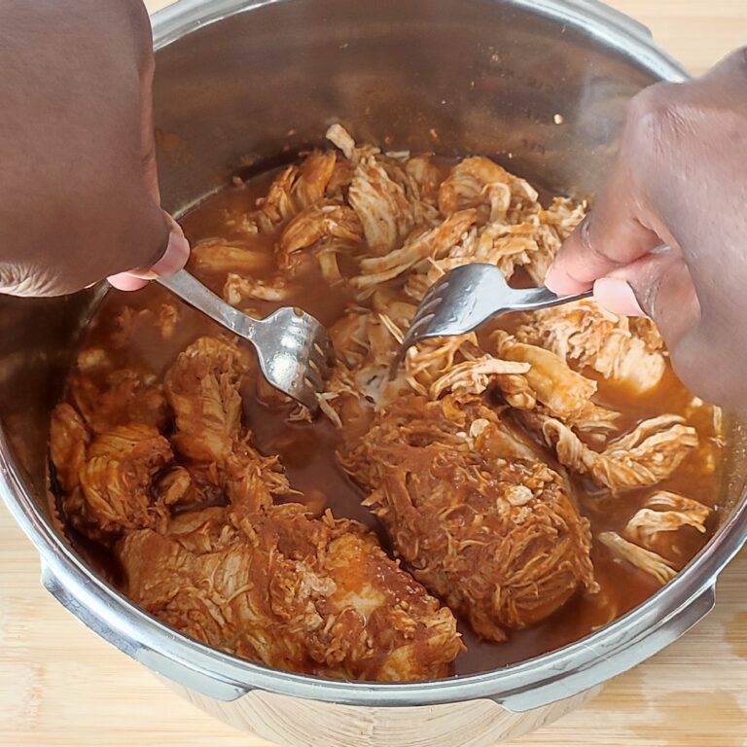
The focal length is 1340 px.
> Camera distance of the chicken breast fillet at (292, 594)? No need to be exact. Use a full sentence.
Along the camera's viewing axis, the chicken breast fillet at (292, 594) is 43 cm out.
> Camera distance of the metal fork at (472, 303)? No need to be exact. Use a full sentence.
Along the camera's viewing axis, the metal fork at (472, 303) is 49 cm out.
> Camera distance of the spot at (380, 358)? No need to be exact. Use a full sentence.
Along the camera's viewing axis, the spot at (380, 358) is 50 cm out.
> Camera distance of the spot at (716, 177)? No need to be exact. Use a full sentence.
Along the camera's viewing axis, the spot at (716, 177) is 35 cm out.
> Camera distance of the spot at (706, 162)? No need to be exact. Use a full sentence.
Along the camera's viewing axis, the spot at (706, 162) is 35 cm out.
